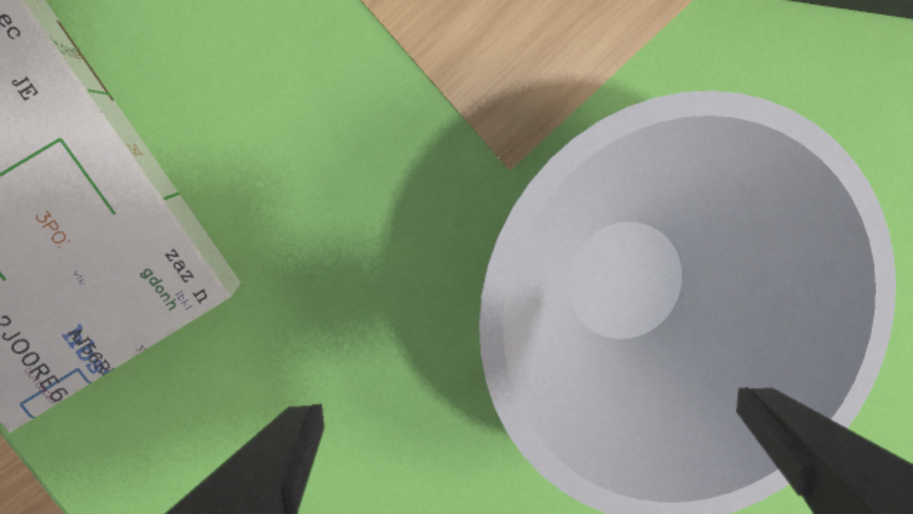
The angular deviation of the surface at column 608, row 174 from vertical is 34 degrees.
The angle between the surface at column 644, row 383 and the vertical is 35 degrees.
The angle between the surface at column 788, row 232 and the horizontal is 56 degrees.
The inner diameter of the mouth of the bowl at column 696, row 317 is 8.0 centimeters.
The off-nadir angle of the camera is 13 degrees.
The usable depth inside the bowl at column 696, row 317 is 3.7 centimeters.
